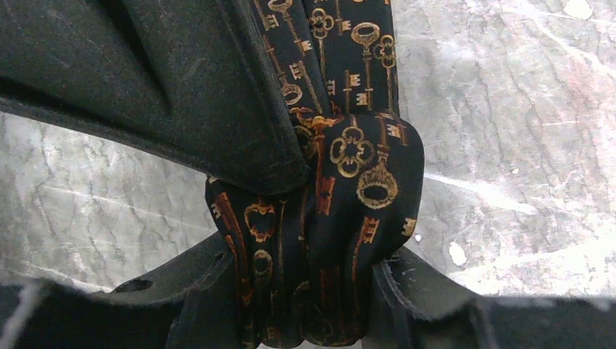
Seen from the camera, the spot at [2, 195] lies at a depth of 0.181 meters.
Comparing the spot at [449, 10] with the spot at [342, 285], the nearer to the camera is the spot at [342, 285].
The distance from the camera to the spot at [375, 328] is 0.086 meters.
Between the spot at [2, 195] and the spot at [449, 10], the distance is 0.203 meters.
